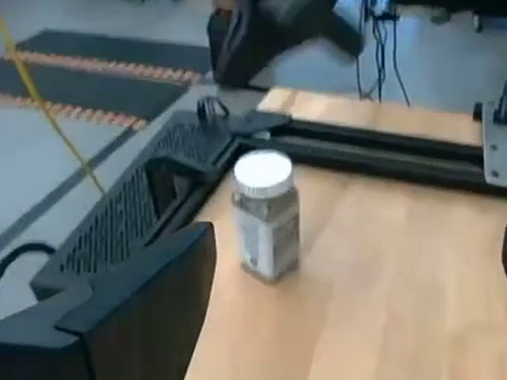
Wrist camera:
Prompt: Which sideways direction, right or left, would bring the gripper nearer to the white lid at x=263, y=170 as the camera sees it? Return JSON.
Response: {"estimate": "left"}

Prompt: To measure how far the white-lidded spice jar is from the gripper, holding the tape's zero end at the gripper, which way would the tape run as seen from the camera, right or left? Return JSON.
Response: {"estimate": "left"}

